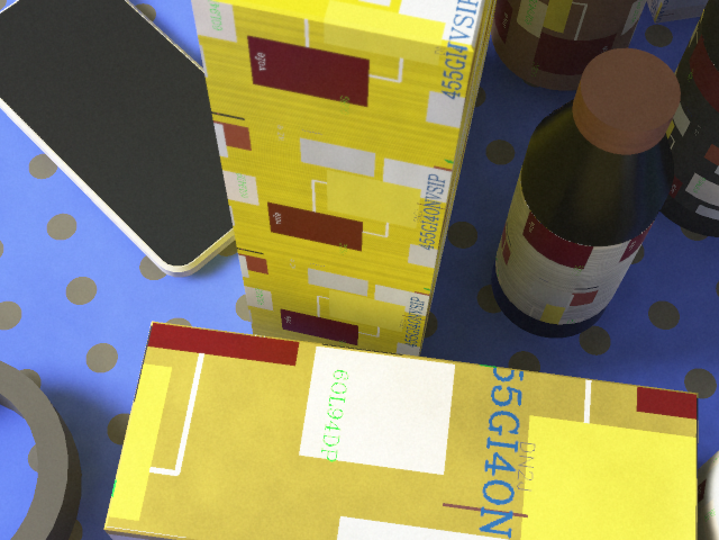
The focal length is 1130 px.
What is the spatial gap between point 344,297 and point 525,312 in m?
0.096

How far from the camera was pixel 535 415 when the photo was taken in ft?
1.213

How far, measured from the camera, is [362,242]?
13.30 inches

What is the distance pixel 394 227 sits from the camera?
0.325m

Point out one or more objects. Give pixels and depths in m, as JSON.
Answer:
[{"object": "bottle", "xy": [588, 195], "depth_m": 0.360}, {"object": "phone", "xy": [112, 118], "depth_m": 0.487}]

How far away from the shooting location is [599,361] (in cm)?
45.2

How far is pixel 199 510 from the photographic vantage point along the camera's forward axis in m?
0.355

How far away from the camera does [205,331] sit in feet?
1.248

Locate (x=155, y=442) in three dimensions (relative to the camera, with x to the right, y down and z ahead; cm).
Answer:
(-6.6, 5.6, 36.4)

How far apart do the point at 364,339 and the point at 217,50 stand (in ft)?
0.546

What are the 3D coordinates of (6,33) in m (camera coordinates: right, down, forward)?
(-0.158, -0.106, 0.505)

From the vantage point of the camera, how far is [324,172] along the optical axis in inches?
12.01

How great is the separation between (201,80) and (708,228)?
226 millimetres

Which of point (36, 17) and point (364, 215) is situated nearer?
point (364, 215)

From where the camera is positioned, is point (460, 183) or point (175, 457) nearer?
point (175, 457)

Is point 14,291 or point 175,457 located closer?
point 175,457

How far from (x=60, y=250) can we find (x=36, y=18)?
114 millimetres

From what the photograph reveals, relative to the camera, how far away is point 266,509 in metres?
0.355
